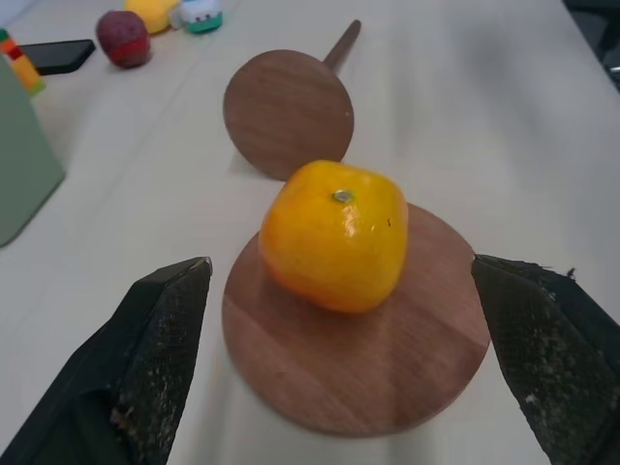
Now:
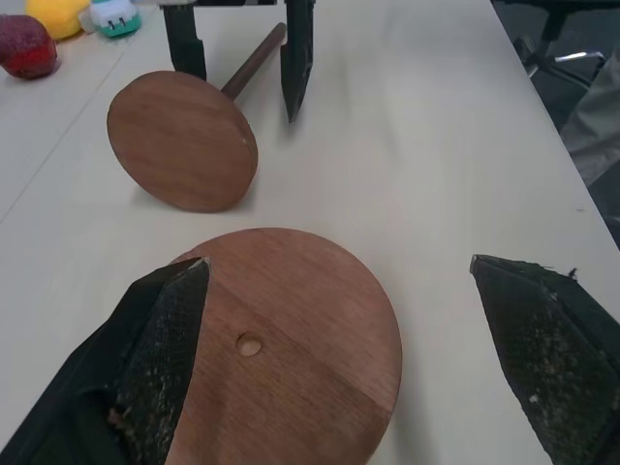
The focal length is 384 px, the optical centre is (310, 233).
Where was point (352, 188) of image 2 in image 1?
[435, 165]
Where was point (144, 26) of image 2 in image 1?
[226, 22]
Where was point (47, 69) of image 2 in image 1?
[142, 59]
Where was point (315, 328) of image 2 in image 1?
[413, 278]
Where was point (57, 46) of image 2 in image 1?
[151, 40]
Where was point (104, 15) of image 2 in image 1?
[192, 13]
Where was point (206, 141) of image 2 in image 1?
[312, 114]
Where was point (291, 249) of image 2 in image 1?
hidden
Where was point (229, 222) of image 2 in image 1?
hidden
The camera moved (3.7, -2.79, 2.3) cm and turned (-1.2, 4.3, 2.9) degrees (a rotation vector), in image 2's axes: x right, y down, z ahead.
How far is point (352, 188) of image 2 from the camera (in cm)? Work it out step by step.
In image 1: (435, 165)
Lens distortion: small
Corrected for the turn = (435, 165) rotated by (1.2, -4.3, -2.9) degrees = (401, 153)
Shift in x = 401 - 352 = 49 px
Pixels from centre = 401 - 310 = 91 px
Depth = (focal length * move right - pixels from centre * move ahead) / shift = (384 * 3.7 - 91 * 2.3) / 49 = (1420.8 - 209.3) / 49 = 1211.5 / 49 = 24.7 cm
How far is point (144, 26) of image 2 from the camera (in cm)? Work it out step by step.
In image 1: (226, 22)
Lens distortion: small
Corrected for the turn = (226, 22) rotated by (1.2, -4.3, -2.9) degrees = (183, 12)
Shift in x = 183 - 144 = 39 px
Pixels from centre = 183 - 310 = -127 px
Depth = (focal length * move right - pixels from centre * move ahead) / shift = (384 * 3.7 - (-127) * 2.3) / 39 = (1420.8 - (-292.1)) / 39 = 1712.9 / 39 = 43.9 cm
